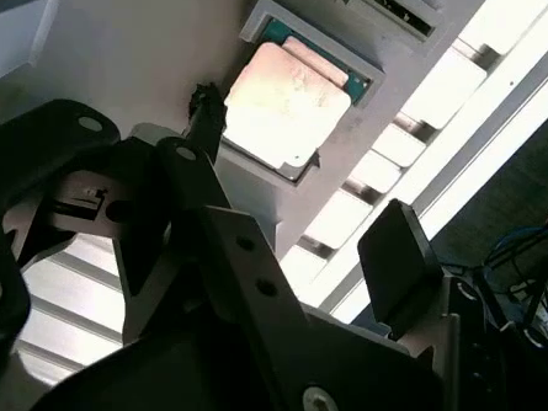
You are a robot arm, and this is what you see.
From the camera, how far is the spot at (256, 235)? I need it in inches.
3.8
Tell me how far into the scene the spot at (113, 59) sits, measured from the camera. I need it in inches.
7.9
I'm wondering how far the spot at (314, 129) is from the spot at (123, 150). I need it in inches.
4.1
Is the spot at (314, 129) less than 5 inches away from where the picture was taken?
no
